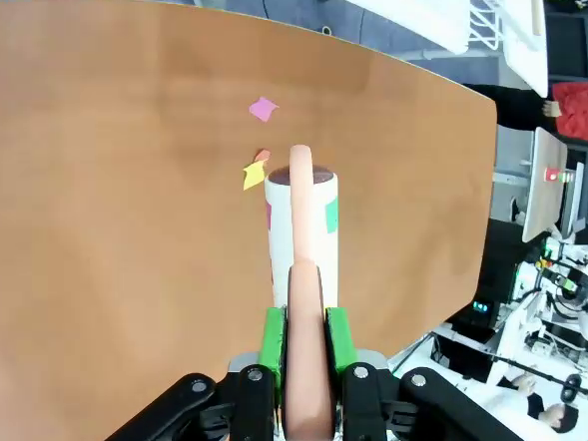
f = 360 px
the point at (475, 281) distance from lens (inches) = 39
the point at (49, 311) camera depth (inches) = 11
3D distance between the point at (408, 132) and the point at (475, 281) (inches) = 24
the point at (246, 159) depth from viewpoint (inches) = 16
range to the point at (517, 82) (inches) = 130
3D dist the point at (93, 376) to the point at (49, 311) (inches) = 4
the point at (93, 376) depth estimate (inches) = 13
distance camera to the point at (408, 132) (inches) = 24
